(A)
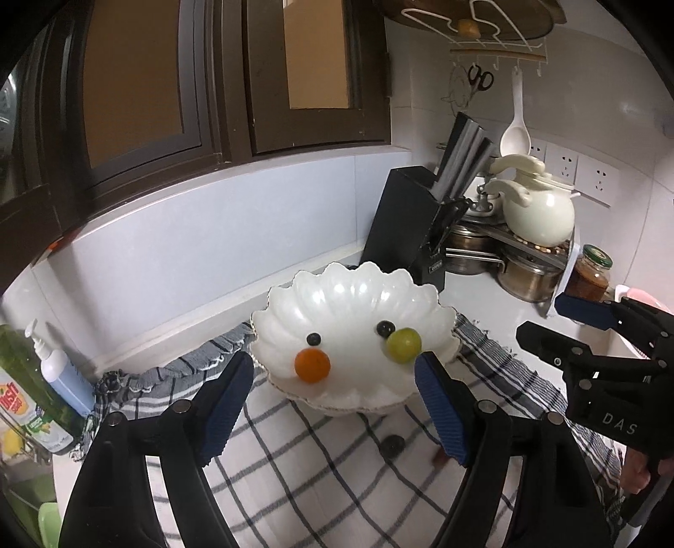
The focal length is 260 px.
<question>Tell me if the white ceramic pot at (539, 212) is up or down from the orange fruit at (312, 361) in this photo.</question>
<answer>up</answer>
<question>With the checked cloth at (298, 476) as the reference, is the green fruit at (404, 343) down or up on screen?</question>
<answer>up</answer>
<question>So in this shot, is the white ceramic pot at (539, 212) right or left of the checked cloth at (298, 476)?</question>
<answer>right</answer>
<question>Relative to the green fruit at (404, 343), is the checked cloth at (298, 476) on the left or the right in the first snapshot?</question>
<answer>left</answer>
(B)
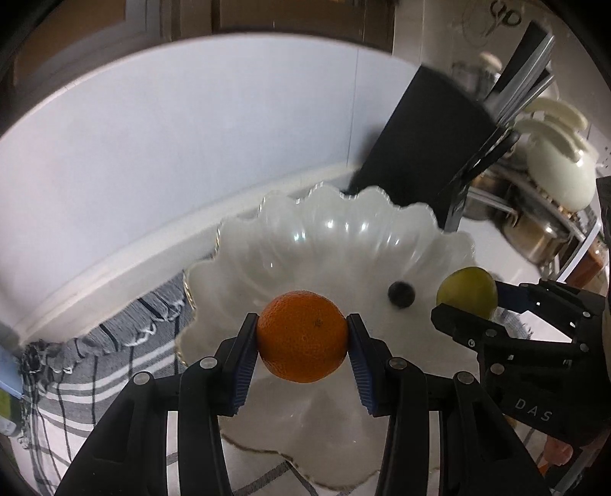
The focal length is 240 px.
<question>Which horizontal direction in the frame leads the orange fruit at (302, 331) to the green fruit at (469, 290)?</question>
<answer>right</answer>
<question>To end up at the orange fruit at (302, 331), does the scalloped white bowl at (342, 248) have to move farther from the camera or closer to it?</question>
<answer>closer</answer>
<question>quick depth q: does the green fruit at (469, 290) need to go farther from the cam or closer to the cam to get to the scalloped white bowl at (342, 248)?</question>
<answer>farther</answer>
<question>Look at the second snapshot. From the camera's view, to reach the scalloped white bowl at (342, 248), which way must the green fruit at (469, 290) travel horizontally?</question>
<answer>left</answer>
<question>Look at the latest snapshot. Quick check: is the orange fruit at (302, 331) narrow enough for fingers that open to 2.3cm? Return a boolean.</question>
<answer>false</answer>
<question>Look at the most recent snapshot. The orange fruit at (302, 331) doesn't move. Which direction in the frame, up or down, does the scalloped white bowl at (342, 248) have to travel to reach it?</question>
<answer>down</answer>
